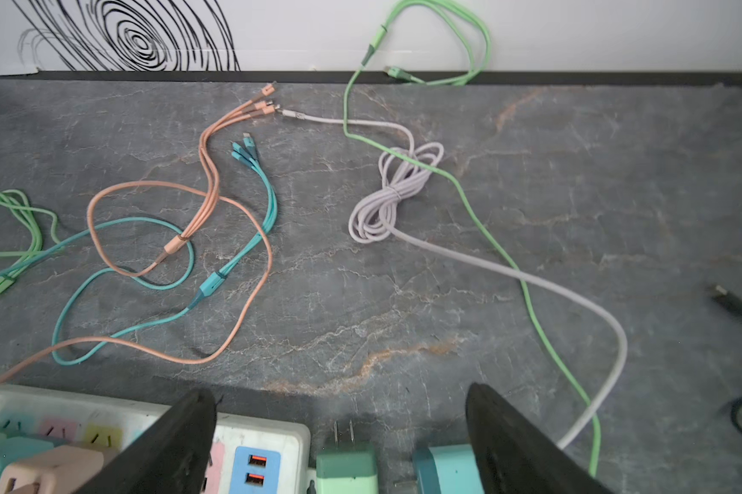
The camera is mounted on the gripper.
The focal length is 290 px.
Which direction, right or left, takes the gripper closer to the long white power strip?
Left
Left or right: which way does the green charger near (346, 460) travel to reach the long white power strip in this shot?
Left
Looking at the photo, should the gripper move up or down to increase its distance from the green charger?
Up
